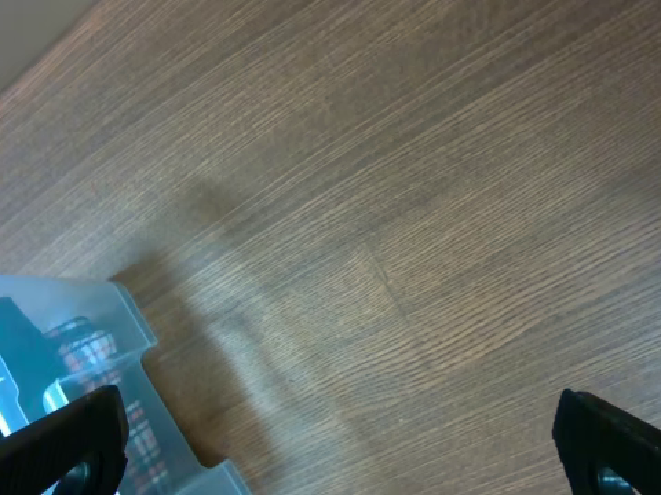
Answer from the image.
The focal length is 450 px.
| the spot at column 456, row 373 depth (from camera) | 282 mm. |
| the spot at column 47, row 436 depth (from camera) | 71 mm. |
| the spot at column 477, row 211 depth (from camera) | 279 mm. |
